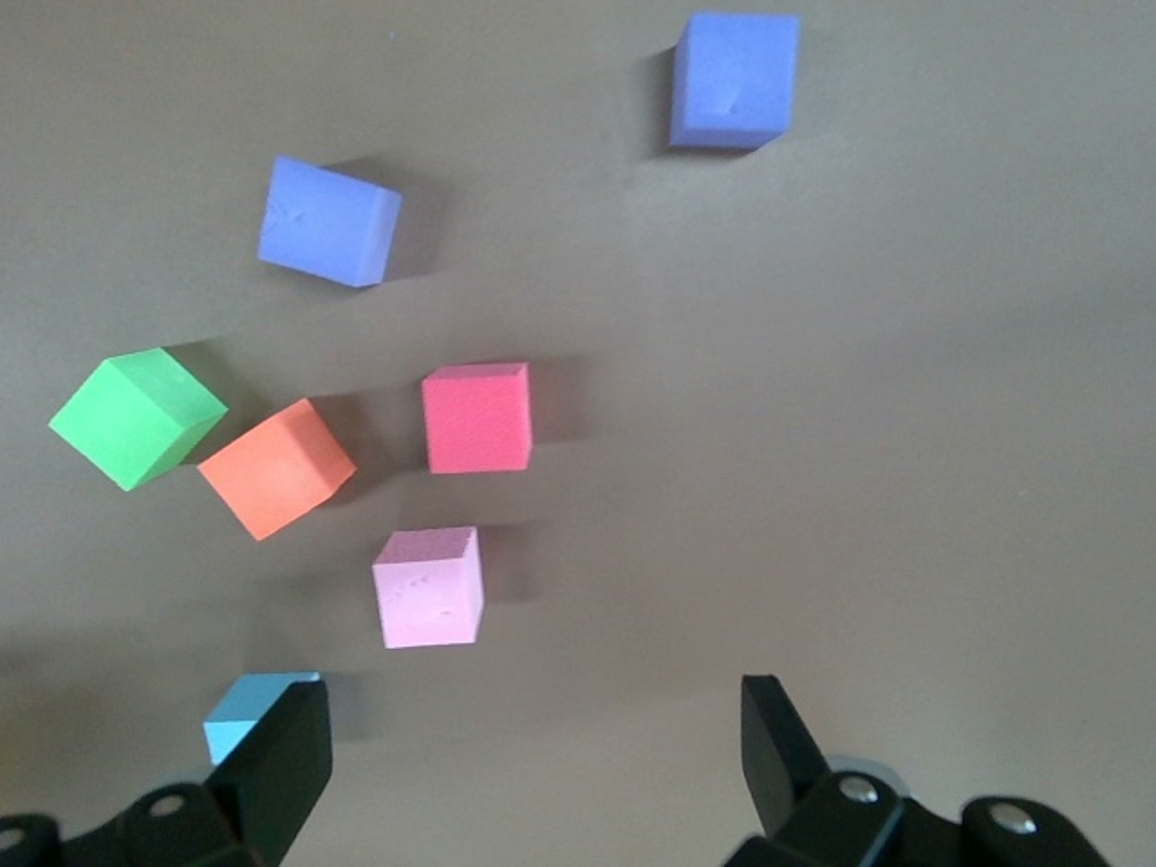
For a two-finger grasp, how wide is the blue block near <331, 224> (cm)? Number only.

7.4

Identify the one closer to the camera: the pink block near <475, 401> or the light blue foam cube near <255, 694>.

pink block

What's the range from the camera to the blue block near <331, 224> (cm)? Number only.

40.3

